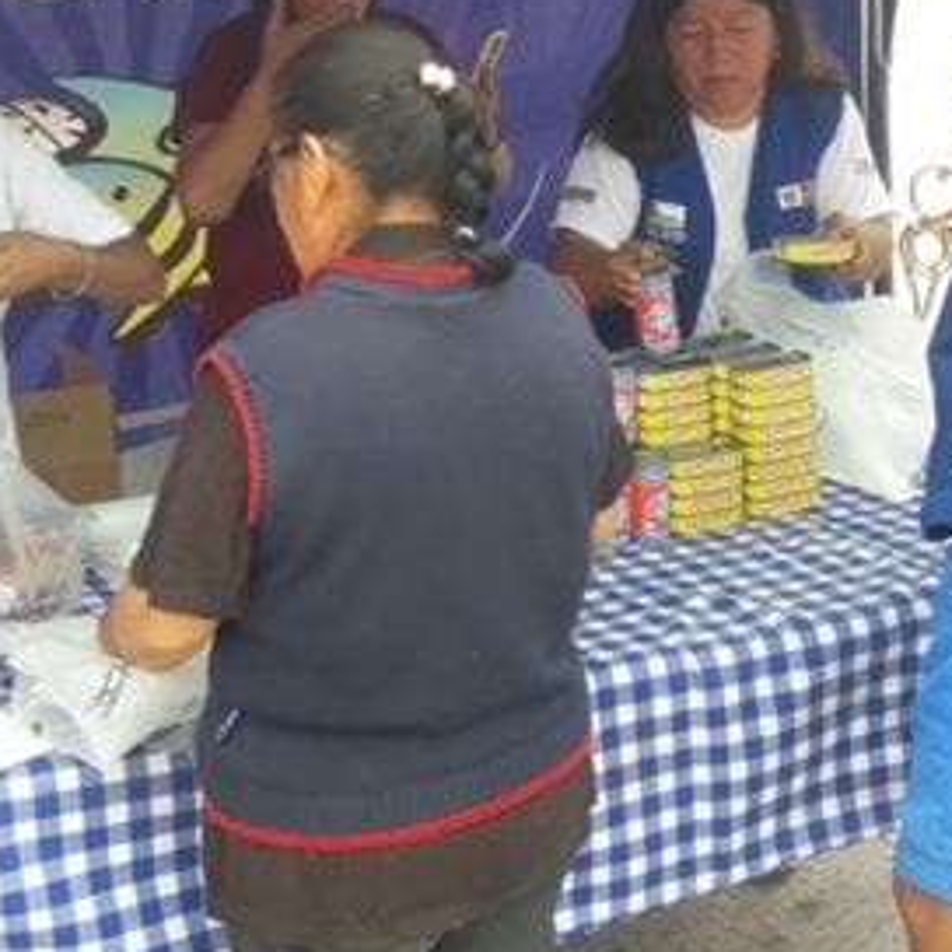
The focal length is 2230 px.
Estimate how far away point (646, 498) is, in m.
2.828
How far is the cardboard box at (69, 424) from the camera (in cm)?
311.9
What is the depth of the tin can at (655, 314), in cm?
305.5
